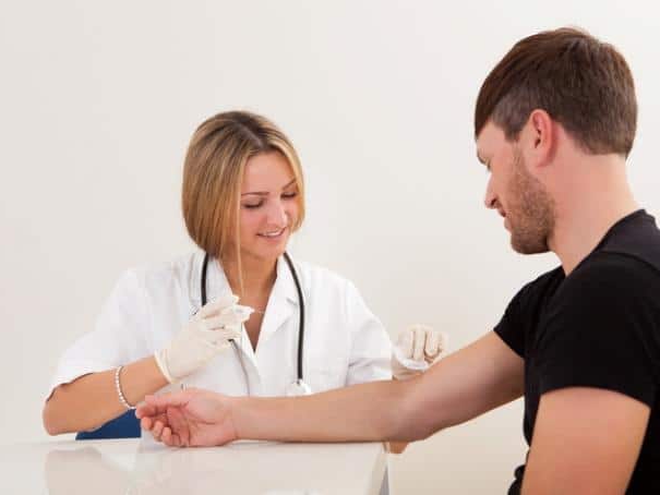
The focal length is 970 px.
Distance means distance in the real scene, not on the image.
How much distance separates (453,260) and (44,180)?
120cm

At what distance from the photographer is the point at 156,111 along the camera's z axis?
2.75 metres

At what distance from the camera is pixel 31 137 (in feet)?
9.25

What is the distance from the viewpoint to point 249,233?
215 cm

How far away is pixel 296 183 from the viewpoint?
2.19 meters

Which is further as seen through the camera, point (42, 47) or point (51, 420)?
point (42, 47)

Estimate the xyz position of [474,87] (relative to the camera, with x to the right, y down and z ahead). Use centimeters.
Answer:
(39, -43, 260)

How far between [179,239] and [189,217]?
0.56 metres

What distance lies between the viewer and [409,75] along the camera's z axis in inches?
103

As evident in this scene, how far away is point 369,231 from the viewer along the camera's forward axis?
8.67ft

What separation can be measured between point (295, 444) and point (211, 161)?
2.64ft

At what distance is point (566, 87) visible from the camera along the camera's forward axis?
1.32m

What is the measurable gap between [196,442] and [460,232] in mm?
1204

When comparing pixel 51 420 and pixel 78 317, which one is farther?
pixel 78 317

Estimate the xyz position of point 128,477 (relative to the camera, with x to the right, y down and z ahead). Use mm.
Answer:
(-299, 340, 1437)

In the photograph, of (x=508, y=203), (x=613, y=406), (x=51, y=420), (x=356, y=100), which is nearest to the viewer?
(x=613, y=406)

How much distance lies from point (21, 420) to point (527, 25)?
1.86m

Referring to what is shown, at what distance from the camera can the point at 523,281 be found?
2587 mm

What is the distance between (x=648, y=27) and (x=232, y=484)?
5.82 ft

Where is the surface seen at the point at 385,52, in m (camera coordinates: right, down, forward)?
(0.15, -0.53, 2.63)

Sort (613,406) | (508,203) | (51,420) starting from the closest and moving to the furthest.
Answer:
(613,406)
(508,203)
(51,420)

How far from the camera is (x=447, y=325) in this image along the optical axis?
8.58ft

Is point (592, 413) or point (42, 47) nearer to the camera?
point (592, 413)
